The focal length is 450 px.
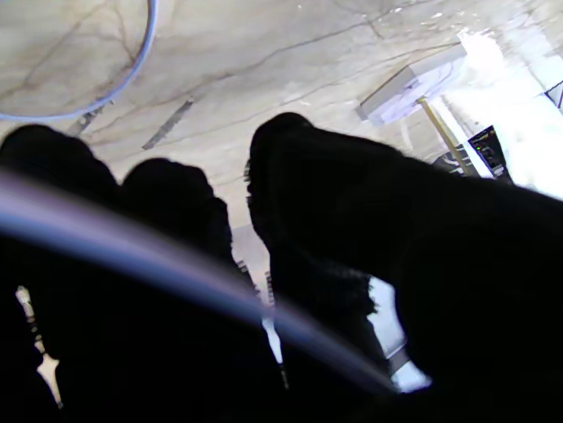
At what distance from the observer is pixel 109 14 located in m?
0.143

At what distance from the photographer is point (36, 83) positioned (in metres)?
0.154

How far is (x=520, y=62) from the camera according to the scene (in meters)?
0.501

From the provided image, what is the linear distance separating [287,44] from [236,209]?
0.298 metres

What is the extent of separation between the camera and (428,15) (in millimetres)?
271

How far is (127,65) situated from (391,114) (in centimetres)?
26.6

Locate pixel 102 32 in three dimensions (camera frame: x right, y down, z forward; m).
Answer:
(-0.063, -0.063, 0.149)

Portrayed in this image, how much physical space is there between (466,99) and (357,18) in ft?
1.179

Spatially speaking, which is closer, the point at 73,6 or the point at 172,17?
the point at 73,6

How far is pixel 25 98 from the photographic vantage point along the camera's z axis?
159 mm

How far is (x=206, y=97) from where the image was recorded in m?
0.230

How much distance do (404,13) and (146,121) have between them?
0.156 m

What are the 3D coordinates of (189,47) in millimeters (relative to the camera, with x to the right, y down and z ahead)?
(-39, -69, 183)

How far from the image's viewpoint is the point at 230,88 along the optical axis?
0.233 m

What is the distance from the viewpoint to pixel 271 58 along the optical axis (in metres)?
0.228

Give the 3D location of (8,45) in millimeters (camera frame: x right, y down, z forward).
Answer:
(-88, -53, 132)

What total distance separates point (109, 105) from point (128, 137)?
36 mm

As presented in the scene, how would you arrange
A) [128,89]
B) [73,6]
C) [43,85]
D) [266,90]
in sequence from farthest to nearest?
[266,90] > [128,89] > [43,85] > [73,6]

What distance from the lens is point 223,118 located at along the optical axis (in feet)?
0.866

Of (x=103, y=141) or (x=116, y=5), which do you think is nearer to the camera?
(x=116, y=5)

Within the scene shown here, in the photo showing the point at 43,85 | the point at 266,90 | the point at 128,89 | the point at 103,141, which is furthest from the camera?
the point at 266,90

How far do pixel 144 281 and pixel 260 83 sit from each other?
189 mm

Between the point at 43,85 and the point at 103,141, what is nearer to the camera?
the point at 43,85
